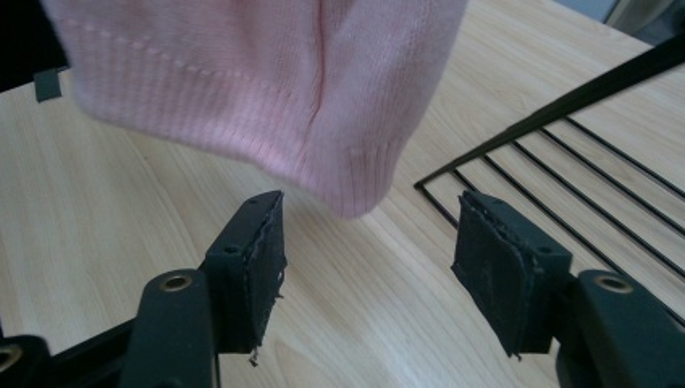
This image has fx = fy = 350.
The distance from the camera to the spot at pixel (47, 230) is 0.246 metres.
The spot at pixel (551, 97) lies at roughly 0.323 metres from the camera.
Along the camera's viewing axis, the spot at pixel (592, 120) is 0.306 metres out.
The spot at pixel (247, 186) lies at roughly 0.268 metres from the camera.
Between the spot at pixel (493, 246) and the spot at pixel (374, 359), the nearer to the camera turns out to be the spot at pixel (493, 246).
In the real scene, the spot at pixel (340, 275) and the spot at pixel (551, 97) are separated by 0.260 metres, point to point.
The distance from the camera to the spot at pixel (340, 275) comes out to 0.227 metres.
